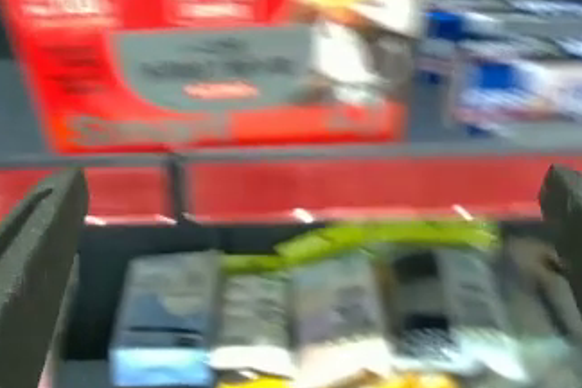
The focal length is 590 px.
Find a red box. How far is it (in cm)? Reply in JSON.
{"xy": [205, 38], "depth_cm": 34.1}
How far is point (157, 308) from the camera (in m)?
0.74
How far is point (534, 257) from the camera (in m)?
0.77
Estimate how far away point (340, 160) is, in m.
0.38
